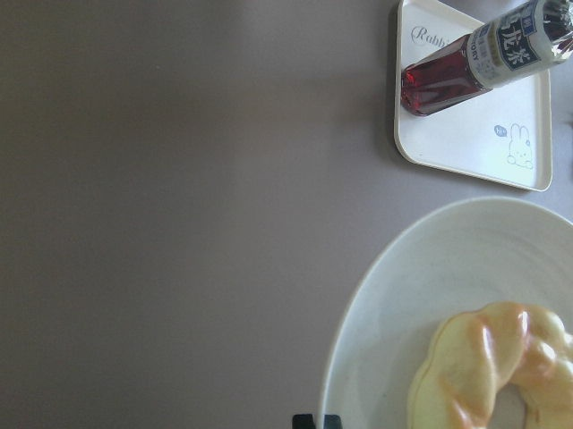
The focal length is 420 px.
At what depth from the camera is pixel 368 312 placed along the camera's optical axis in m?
0.174

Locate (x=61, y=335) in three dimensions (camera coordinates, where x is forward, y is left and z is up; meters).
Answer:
(0.320, 0.174, -0.092)

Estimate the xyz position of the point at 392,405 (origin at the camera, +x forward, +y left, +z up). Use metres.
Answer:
(0.184, -0.047, -0.083)

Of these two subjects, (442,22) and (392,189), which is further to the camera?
(442,22)

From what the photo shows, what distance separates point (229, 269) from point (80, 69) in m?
0.213

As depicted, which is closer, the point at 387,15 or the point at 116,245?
the point at 116,245

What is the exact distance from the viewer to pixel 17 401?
0.303 m

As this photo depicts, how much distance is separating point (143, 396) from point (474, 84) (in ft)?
1.408

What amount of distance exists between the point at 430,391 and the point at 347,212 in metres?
0.290

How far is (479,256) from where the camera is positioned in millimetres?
208

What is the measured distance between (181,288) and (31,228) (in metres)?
0.125

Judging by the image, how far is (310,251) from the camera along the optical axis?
1.416 ft

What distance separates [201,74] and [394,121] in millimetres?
233

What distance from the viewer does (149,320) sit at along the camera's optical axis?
0.351 meters

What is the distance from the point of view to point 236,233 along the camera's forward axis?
0.395 metres

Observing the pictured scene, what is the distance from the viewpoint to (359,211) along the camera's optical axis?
46.6 centimetres

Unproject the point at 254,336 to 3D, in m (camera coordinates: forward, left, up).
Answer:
(0.395, 0.031, -0.113)

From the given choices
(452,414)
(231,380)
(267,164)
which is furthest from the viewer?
(267,164)

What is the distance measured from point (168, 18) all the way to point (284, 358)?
340mm

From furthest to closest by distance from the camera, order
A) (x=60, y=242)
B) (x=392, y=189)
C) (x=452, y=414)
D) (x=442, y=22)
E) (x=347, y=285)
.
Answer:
(x=442, y=22)
(x=392, y=189)
(x=347, y=285)
(x=60, y=242)
(x=452, y=414)

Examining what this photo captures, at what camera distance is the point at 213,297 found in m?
0.379

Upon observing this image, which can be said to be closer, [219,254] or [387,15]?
[219,254]

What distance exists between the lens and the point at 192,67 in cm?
38.9
